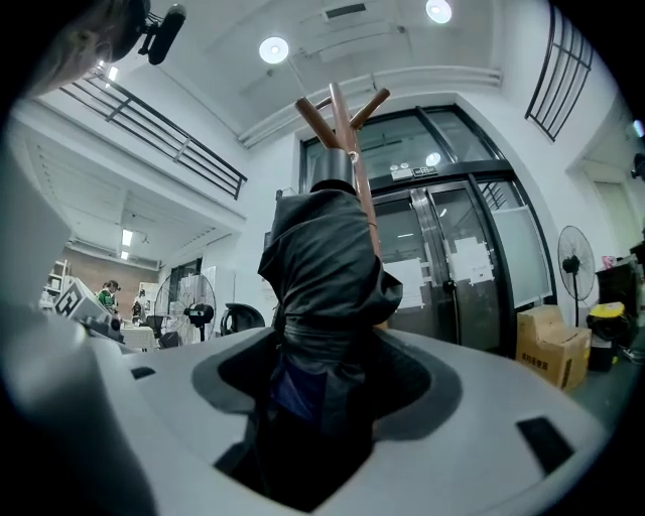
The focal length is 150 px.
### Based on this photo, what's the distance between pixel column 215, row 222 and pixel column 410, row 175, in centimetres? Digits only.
289

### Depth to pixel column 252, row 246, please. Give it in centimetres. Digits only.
221

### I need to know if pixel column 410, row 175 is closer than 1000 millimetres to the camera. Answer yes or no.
No

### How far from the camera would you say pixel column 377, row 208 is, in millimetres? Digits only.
1879

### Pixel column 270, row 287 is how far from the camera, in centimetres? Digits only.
190

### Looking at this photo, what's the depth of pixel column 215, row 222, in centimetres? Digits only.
207

